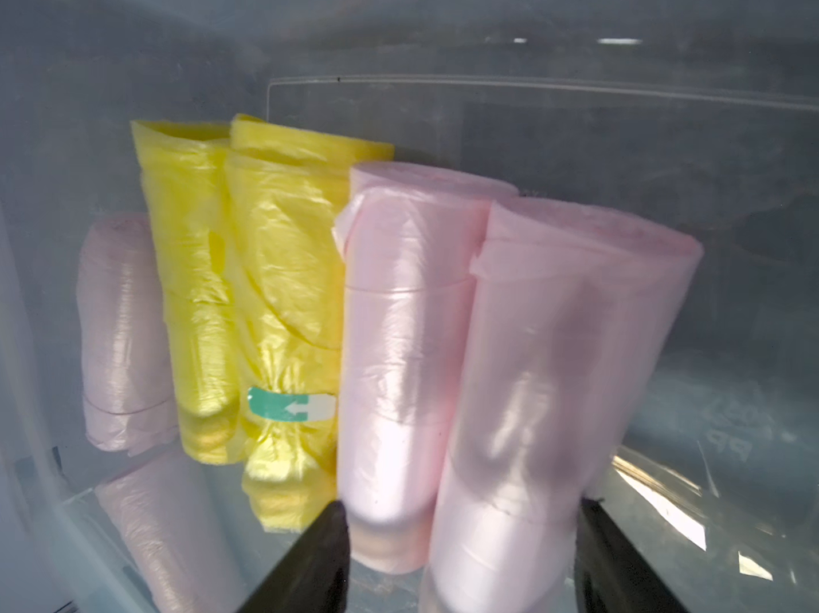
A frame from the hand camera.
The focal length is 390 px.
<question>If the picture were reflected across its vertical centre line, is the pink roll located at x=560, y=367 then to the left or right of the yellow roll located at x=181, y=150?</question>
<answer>Left</answer>
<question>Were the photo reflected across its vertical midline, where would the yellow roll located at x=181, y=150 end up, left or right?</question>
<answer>Right</answer>
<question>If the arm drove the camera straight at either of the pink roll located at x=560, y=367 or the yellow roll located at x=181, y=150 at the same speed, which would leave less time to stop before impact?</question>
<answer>The pink roll</answer>
